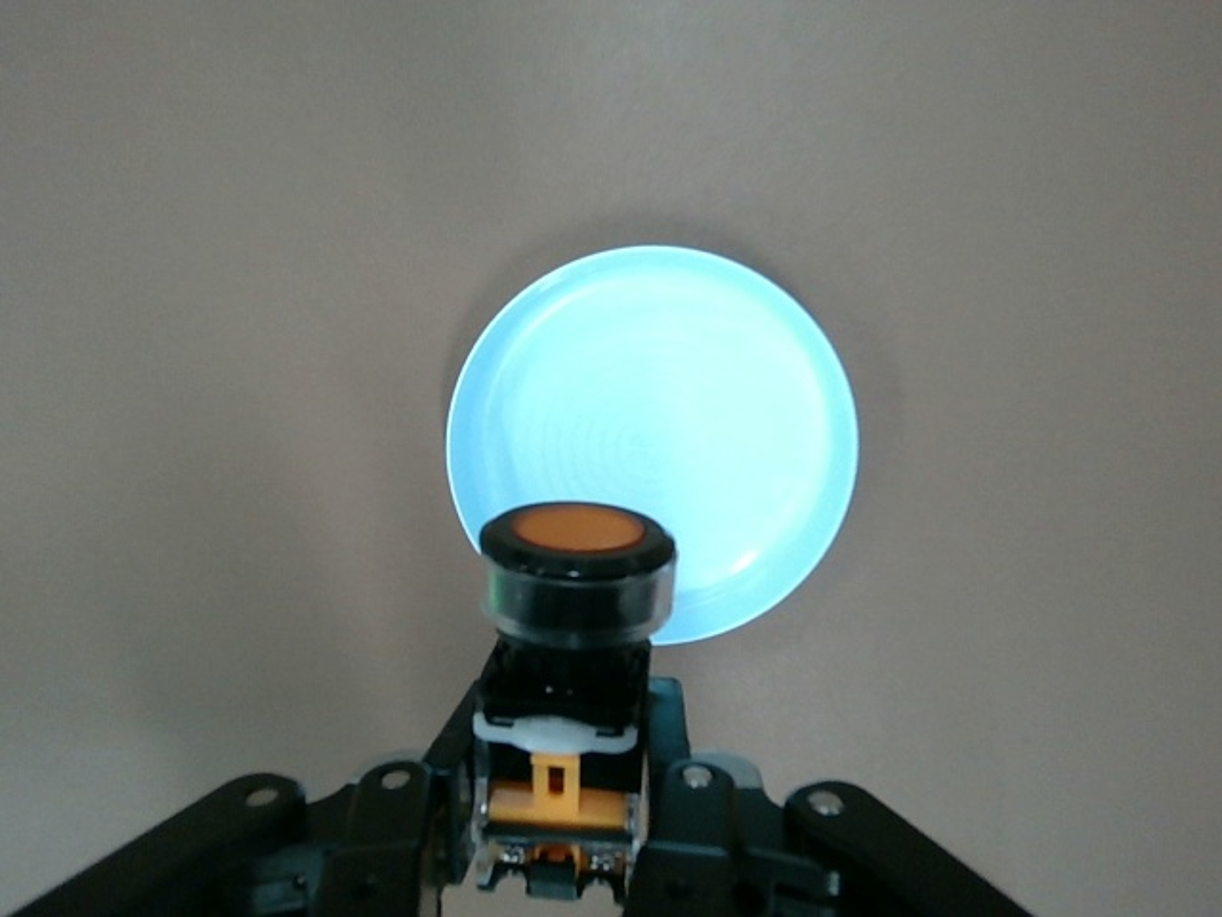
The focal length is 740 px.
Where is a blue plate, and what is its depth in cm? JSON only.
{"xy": [652, 381], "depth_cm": 34.3}
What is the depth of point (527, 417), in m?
0.347
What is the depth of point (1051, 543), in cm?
36.5
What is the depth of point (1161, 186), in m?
0.323
